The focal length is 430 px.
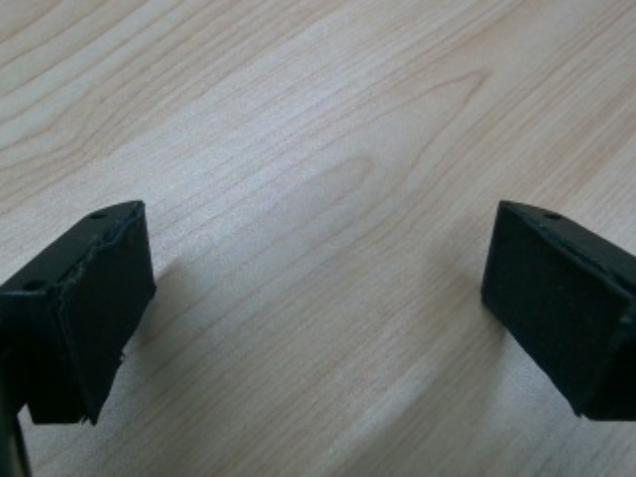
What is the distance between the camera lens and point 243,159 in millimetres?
115

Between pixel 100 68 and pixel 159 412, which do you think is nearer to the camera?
pixel 159 412

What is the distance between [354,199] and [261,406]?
0.055m

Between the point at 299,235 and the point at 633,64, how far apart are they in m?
0.119

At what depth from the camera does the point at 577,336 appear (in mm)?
73

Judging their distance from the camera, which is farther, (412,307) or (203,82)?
(203,82)

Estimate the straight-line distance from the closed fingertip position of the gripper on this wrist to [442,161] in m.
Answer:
0.042

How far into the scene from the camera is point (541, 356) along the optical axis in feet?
0.267

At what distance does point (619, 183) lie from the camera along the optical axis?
0.121 meters

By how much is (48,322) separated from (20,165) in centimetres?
7.2

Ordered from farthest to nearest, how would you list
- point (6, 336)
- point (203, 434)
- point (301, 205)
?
point (301, 205) → point (203, 434) → point (6, 336)

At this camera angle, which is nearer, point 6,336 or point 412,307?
point 6,336

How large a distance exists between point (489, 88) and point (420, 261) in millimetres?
61

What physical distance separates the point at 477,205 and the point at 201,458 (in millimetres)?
89

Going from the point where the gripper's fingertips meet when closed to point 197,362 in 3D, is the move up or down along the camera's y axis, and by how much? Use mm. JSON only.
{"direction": "down", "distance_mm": 21}

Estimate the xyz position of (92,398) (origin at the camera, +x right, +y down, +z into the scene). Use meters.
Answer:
(-0.036, 0.026, 0.067)

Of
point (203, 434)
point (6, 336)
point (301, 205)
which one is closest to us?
point (6, 336)

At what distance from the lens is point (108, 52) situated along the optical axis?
12.6cm

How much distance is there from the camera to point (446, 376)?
0.097 meters

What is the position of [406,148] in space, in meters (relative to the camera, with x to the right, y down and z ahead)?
(0.024, -0.025, 0.121)

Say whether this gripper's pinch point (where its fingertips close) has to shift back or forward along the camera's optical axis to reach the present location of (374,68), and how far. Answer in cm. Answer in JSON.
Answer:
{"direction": "forward", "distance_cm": 1.8}

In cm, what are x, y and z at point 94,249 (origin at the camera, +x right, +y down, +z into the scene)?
(-3.7, 0.2, 6.9)

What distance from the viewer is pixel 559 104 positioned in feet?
0.429

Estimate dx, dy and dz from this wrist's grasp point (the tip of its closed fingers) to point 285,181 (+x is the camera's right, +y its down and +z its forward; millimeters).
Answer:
(-12, -21, 0)

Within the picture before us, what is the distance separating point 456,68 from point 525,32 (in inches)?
1.17

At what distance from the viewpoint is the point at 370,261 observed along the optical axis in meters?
0.107

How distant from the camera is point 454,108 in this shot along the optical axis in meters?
0.127
